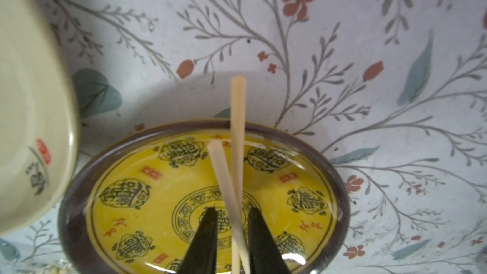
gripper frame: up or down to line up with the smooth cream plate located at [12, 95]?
Up
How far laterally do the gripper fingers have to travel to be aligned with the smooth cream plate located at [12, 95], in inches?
Left 3.5 in
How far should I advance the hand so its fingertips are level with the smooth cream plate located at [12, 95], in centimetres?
0.6 cm
